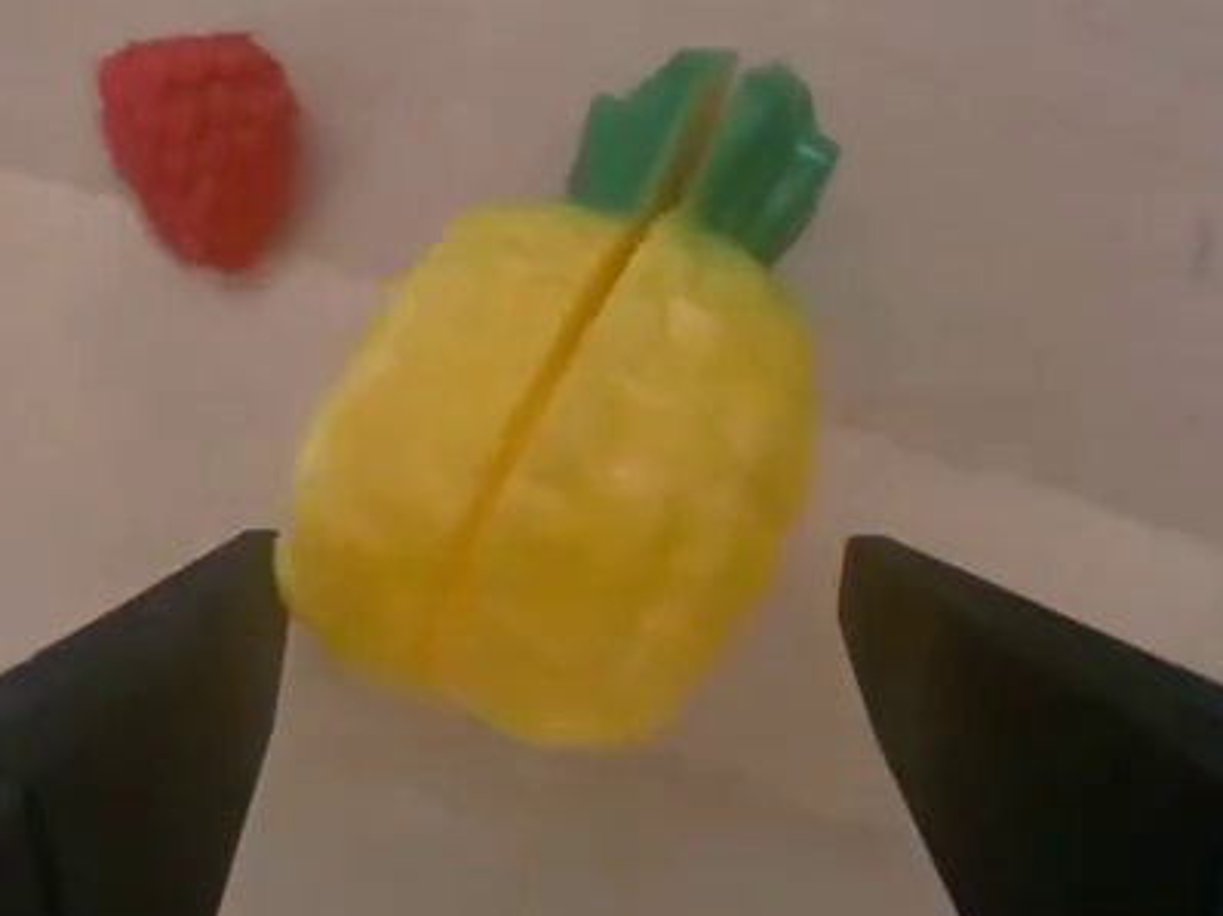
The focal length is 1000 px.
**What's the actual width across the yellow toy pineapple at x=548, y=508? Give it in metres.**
Approximately 0.043 metres.

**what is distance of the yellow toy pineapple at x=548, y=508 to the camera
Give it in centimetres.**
8.6 centimetres.

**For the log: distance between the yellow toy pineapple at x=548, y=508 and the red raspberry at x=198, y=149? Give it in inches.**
roughly 2.5 inches

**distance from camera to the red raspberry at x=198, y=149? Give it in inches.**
Somewhere near 4.6 inches.

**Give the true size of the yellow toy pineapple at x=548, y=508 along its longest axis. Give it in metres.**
0.072 metres end to end.

